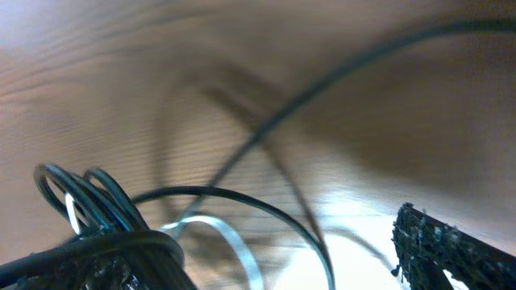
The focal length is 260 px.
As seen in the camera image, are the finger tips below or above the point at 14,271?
Above.
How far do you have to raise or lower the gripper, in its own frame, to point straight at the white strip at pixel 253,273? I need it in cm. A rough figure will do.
Down: 8 centimeters.
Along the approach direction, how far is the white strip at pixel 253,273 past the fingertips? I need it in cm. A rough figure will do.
5 centimeters.
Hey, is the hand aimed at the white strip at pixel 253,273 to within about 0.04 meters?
No.
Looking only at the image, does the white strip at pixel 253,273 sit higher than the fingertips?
No.
